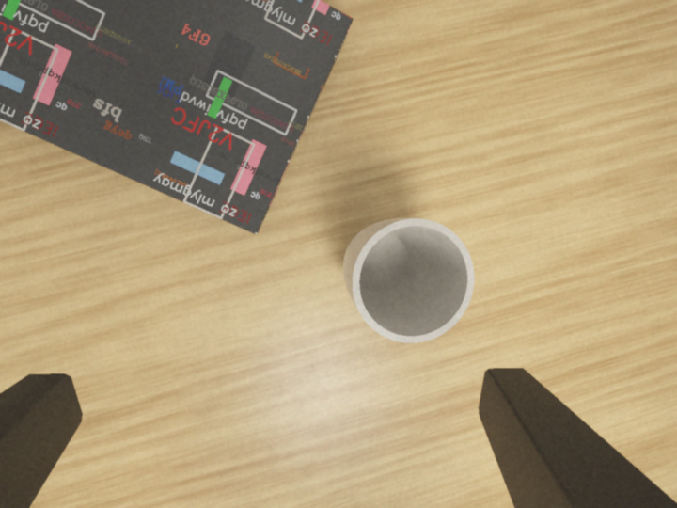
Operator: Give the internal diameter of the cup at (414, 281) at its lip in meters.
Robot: 0.054
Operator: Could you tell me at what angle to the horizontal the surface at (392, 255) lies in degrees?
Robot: 0
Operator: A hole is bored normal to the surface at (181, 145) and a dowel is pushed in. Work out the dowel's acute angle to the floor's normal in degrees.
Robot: 0
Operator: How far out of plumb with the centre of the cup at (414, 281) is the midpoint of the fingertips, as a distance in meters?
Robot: 0.064
